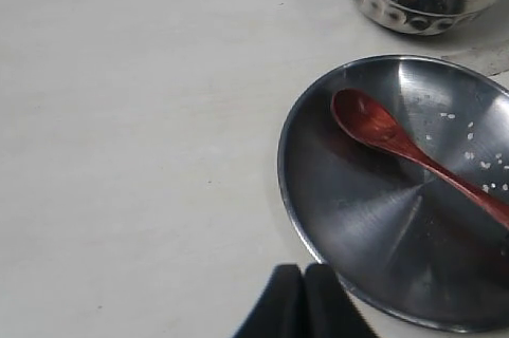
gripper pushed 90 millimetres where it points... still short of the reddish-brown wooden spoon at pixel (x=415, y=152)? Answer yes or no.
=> Yes.
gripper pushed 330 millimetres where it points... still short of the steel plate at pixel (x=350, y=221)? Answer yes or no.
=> No.
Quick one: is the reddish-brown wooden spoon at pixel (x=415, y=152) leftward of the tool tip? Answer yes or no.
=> No.
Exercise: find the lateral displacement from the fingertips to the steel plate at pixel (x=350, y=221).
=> Right 32 millimetres.
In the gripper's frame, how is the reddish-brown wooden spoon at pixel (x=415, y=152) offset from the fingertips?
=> Right 79 millimetres, then down 44 millimetres, then forward 235 millimetres.
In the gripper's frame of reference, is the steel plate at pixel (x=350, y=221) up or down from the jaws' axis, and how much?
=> Down 75 millimetres.
